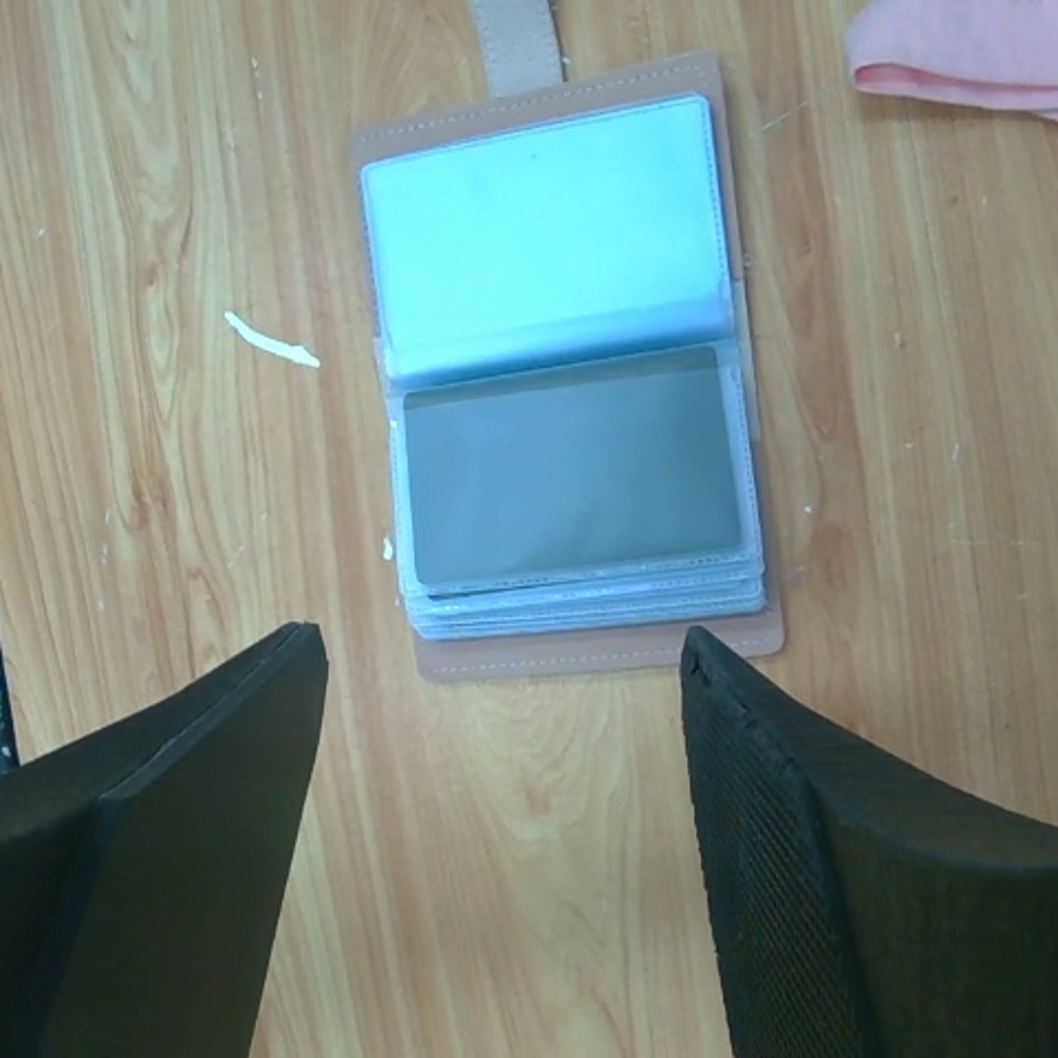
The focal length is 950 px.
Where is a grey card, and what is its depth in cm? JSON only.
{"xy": [574, 479], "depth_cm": 24.8}
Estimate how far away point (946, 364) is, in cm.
24.8
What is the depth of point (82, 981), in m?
0.071
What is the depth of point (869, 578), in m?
0.254
